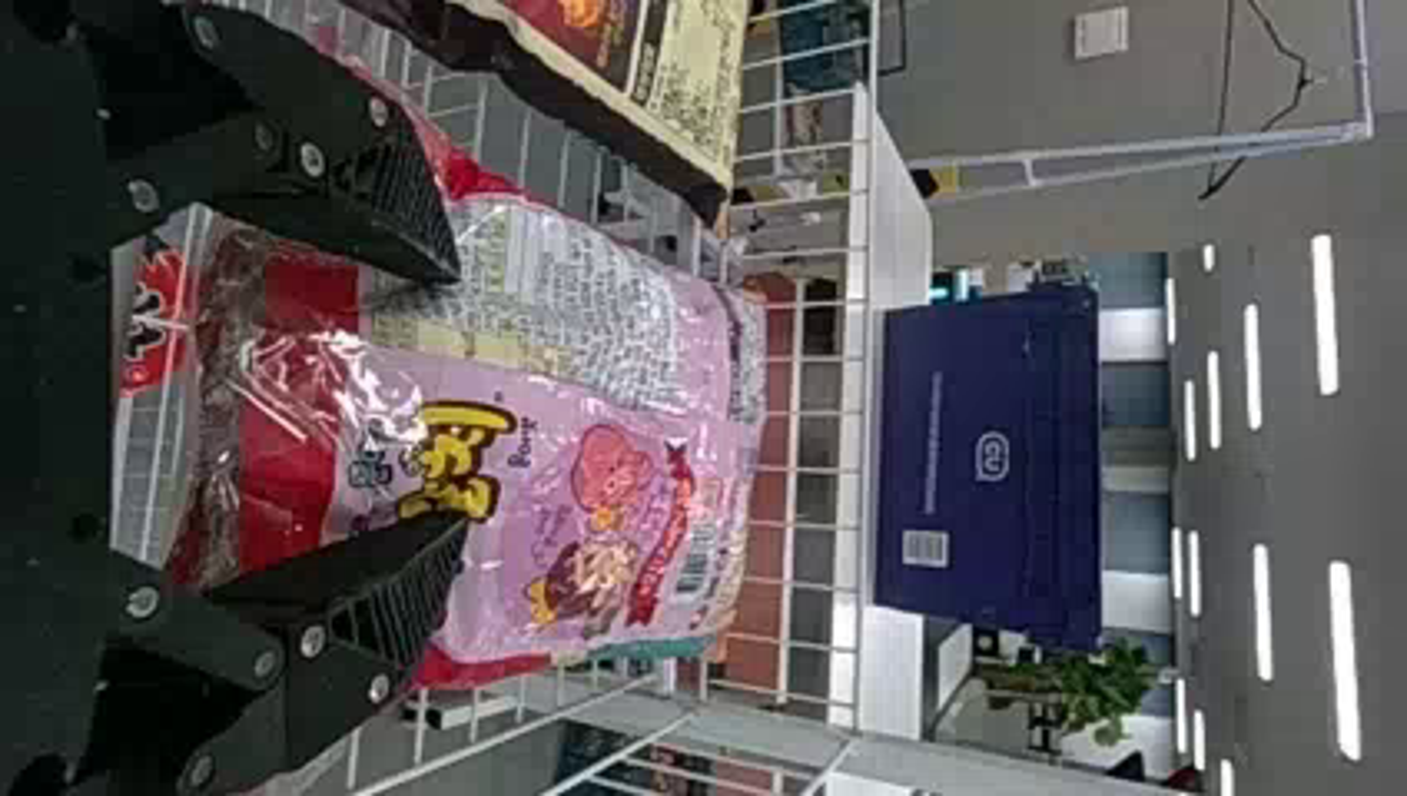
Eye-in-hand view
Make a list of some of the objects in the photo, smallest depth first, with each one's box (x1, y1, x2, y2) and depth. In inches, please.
1. dark blue box: [876, 285, 1102, 650], 43.3 in
2. green potted plant: [979, 640, 1158, 746], 297.5 in

